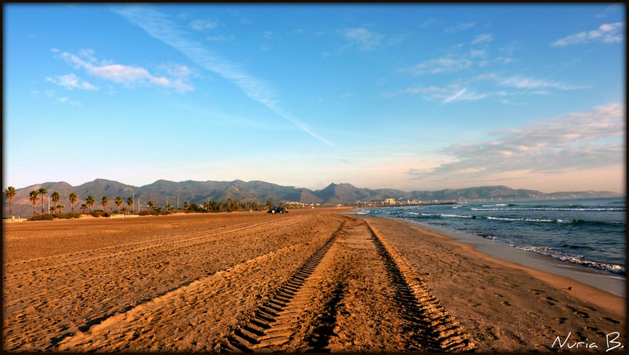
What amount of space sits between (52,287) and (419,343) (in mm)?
10543

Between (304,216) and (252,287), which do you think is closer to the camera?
(252,287)

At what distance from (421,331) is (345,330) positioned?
57.1 inches

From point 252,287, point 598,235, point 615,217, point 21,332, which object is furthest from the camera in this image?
point 615,217

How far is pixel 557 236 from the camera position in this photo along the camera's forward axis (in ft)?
76.5

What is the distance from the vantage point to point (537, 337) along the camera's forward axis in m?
5.70

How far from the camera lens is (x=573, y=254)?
16047mm

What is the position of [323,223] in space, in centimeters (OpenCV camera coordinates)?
(117, 596, 3862)

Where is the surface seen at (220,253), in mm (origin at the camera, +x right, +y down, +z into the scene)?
(-4610, 3722, 14633)

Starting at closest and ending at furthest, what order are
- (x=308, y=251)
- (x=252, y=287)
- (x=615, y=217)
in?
1. (x=252, y=287)
2. (x=308, y=251)
3. (x=615, y=217)

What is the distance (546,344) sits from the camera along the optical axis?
215 inches

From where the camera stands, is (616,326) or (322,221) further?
(322,221)

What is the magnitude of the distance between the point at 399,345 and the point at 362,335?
0.69m

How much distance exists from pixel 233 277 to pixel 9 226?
53.1 m

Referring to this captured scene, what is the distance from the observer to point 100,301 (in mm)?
7594

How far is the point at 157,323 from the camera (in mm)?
6176

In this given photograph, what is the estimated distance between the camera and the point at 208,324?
611cm

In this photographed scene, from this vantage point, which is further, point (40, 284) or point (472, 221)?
point (472, 221)

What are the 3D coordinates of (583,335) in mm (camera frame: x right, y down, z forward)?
(5308, 3123, 5879)

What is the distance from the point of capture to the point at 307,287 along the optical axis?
339 inches

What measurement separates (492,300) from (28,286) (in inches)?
535

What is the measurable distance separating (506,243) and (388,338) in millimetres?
19503

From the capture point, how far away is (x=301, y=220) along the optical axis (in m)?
45.7
